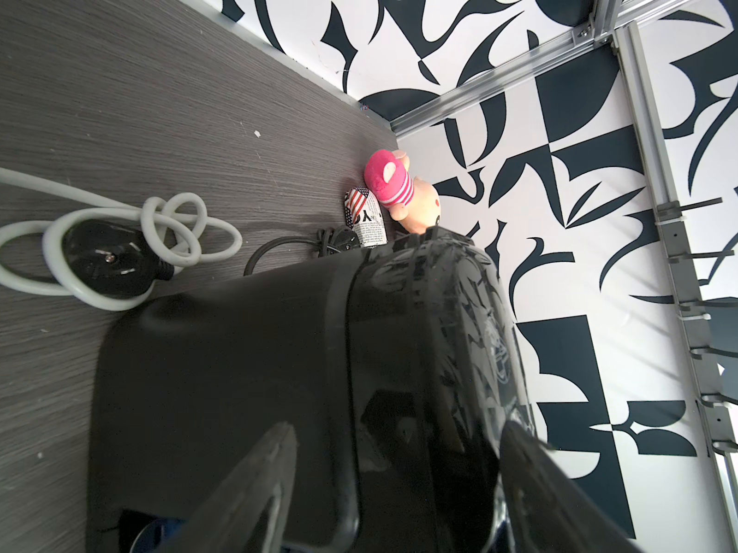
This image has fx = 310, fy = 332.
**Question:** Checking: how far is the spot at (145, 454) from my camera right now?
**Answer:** Roughly 17.4 centimetres.

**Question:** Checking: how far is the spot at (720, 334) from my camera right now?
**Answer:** Roughly 49.1 centimetres.

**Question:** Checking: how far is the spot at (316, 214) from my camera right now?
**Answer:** Roughly 41.6 centimetres.

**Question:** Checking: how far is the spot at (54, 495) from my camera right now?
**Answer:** Roughly 18.6 centimetres.

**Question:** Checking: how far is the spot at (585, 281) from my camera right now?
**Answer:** Roughly 58.9 centimetres.

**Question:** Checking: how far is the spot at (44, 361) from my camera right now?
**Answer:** Roughly 19.1 centimetres.

